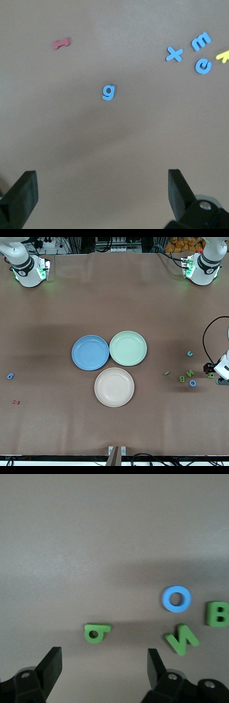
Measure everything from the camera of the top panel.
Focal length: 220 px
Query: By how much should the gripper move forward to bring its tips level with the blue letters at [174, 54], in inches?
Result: 12.4 inches forward.
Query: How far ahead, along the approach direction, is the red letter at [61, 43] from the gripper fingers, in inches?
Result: 12.7 inches ahead.
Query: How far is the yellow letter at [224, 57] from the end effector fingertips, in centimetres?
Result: Distance is 40.5 centimetres.
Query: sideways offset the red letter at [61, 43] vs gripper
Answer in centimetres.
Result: Around 10.5 centimetres left.
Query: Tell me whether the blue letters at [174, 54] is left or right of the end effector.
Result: My answer: right.
